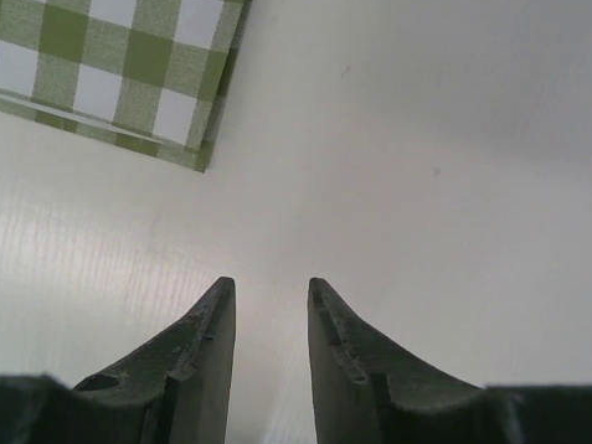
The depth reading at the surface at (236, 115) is 263 mm.
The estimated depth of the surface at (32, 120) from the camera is 267 mm.
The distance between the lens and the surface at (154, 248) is 281 mm.
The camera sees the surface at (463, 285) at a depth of 280 mm.
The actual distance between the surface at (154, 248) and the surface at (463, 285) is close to 180 mm.
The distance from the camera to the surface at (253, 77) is 259 mm.
